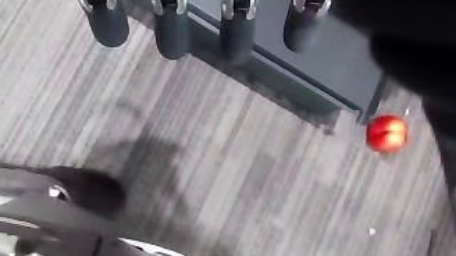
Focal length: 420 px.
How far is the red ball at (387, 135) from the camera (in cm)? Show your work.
Physical size ≈ 5.3 cm
Edge pixels: (387, 116), (387, 152)
Size in the image = 152 − 116 = 36 px
Distance = focal length × physical size ÷ size in the image = 420 × 5.3 ÷ 36 = 61.8 cm
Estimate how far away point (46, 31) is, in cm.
55.6
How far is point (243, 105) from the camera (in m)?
0.617
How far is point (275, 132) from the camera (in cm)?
62.6
